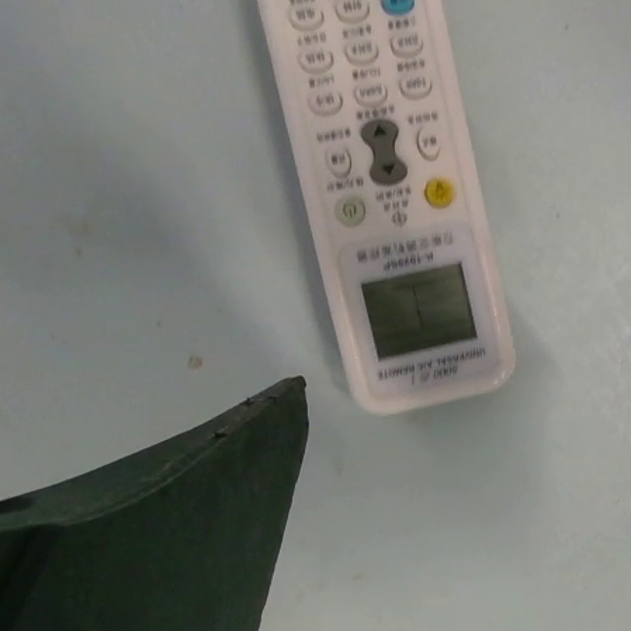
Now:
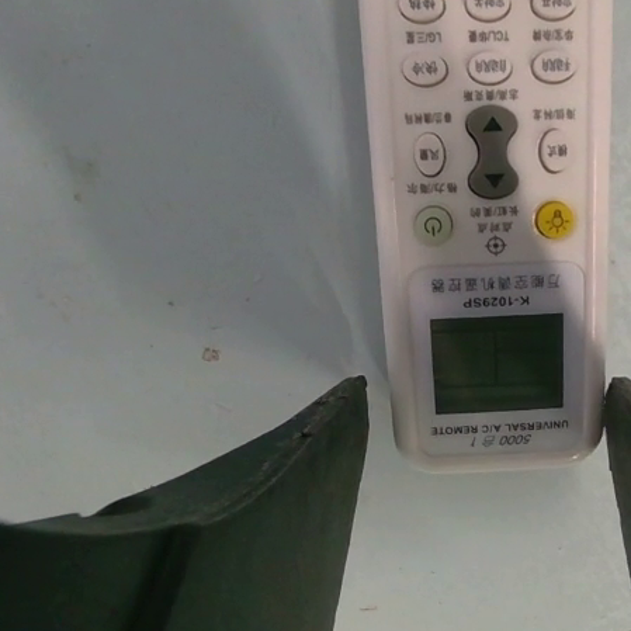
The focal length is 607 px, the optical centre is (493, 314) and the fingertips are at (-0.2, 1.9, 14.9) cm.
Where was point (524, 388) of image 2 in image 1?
[443, 327]
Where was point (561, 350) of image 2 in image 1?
[466, 292]
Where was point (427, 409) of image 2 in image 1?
[371, 357]
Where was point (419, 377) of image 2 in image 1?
[360, 332]
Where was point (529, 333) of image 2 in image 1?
[438, 283]
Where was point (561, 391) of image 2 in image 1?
[473, 324]
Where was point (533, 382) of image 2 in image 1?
[450, 321]
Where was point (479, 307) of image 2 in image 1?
[396, 267]
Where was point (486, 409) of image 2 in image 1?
[418, 348]
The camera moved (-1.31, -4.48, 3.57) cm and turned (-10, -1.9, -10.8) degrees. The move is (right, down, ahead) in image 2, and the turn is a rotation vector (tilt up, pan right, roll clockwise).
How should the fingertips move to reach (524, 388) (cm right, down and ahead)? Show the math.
Same point in image 1: (443, 327)
Lens distortion: small
Corrected for the turn = (443, 327) rotated by (10, 1.9, 10.8) degrees = (471, 213)
Disparity in y = 213 - 388 = -175 px
Pixels from centre = 213 - 314 = -101 px
Depth = (focal length * move down - pixels from centre * move ahead) / disparity = (607 * (-4.48) - (-101) * 3.57) / (-175) = (-2719.36 - (-360.57)) / (-175) = -2358.79 / (-175) = 13.5 cm
Right of the camera = (x - centre x) * depth / focal length = (524 - 493) * 13.5 / 607 = 0.7 cm
Down from the camera = (y - centre y) * depth / focal length = (388 - 314) * 13.5 / 607 = 1.6 cm
From the fingertips = (right, down, depth) - fingertips = (0.7, 1.6, 13.5) - (-0.2, 1.9, 14.9) = (0.9, -0.3, -1.4) cm
If I closed now, would that point be between the fingertips? maybe
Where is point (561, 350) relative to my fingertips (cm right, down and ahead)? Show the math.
Same point in image 1: (466, 292)
Lens distortion: small
Corrected for the turn = (466, 292) rotated by (10, 1.9, 10.8) degrees = (501, 182)
Disparity in y = 182 - 350 = -168 px
Pixels from centre = 182 - 314 = -132 px
Depth = (focal length * move down - pixels from centre * move ahead) / disparity = (607 * (-4.48) - (-132) * 3.57) / (-168) = (-2719.36 - (-471.24)) / (-168) = -2248.12 / (-168) = 13.4 cm
Right of the camera = (x - centre x) * depth / focal length = (561 - 493) * 13.4 / 607 = 1.5 cm
Down from the camera = (y - centre y) * depth / focal length = (350 - 314) * 13.4 / 607 = 0.8 cm
From the fingertips = (right, down, depth) - fingertips = (1.5, 0.8, 13.4) - (-0.2, 1.9, 14.9) = (1.7, -1.1, -1.5) cm
If I closed now, would that point be between the fingertips? no
